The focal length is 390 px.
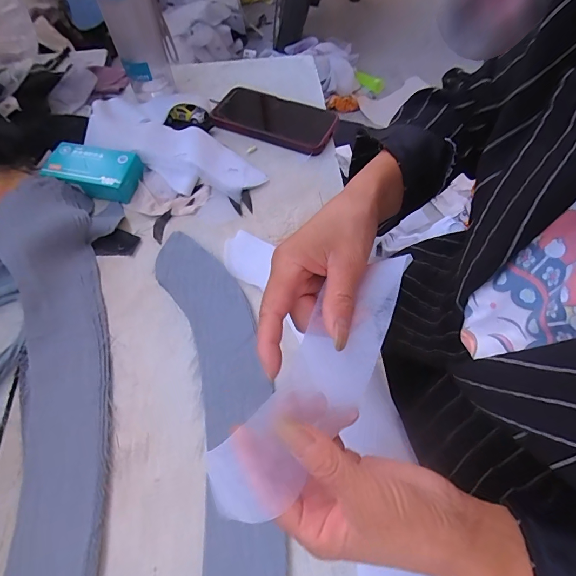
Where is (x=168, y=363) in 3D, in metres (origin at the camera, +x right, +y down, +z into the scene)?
(-0.112, 0.071, 0.362)

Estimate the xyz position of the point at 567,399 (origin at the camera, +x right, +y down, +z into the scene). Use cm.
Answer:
(15.3, 6.1, 21.2)

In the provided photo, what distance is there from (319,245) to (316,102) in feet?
1.223

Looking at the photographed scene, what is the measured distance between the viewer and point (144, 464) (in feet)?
1.040

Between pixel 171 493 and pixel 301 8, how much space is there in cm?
135.2

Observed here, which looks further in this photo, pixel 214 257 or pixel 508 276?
pixel 214 257

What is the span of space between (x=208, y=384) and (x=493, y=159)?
0.293 metres

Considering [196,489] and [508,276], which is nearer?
[508,276]

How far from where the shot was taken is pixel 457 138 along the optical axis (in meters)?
0.343

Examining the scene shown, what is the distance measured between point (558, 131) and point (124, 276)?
39.4 centimetres

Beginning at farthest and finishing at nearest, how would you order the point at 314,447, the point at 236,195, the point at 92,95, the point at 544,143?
the point at 92,95
the point at 236,195
the point at 544,143
the point at 314,447

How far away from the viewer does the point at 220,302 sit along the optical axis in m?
0.389

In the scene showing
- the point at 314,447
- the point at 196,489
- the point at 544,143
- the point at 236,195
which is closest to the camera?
the point at 314,447

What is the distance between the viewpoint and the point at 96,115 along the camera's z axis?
485 millimetres

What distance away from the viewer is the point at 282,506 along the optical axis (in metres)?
0.206

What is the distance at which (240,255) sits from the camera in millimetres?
417

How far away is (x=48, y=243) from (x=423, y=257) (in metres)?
0.452

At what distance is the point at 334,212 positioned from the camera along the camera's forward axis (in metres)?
0.268

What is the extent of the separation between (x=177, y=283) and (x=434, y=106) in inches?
11.85

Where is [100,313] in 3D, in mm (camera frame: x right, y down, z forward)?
(-187, 26, 386)

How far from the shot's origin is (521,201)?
24.1 centimetres

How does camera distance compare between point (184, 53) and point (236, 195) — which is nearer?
point (236, 195)

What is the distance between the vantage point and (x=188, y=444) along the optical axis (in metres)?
0.323
